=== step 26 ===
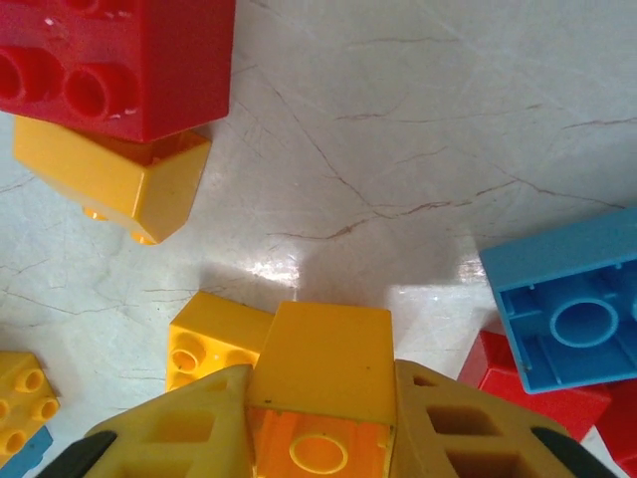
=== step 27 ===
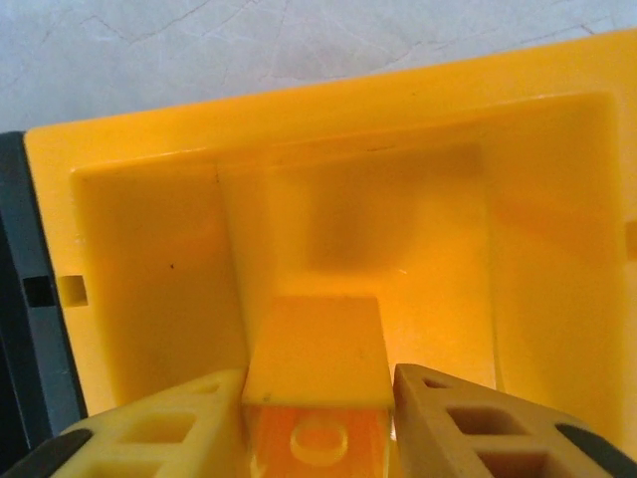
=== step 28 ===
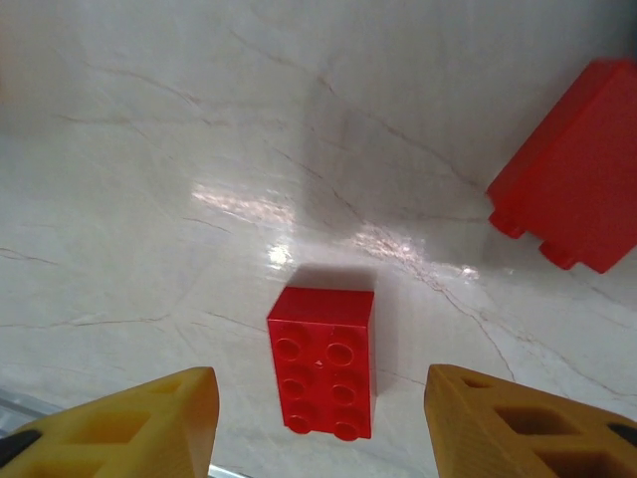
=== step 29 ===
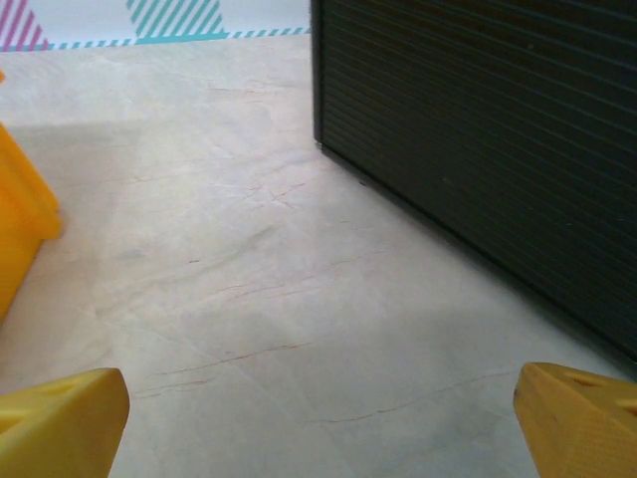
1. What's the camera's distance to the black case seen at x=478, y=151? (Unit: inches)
Somewhere near 5.8 inches.
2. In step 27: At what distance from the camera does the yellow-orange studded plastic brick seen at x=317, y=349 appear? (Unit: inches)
About 3.6 inches.
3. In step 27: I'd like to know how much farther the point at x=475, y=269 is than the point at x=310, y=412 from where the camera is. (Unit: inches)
Roughly 2.6 inches farther from the camera.
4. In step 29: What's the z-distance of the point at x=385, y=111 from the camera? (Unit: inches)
Approximately 6.9 inches.
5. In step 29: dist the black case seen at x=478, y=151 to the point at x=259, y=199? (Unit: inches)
Close to 4.9 inches.
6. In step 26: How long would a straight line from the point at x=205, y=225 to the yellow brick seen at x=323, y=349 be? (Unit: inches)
It comes to 2.2 inches.
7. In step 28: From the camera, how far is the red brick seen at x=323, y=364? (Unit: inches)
Roughly 4.8 inches.
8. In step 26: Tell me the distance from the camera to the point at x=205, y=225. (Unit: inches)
It's about 4.7 inches away.
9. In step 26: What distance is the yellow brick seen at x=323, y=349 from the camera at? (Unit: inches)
Roughly 3.5 inches.
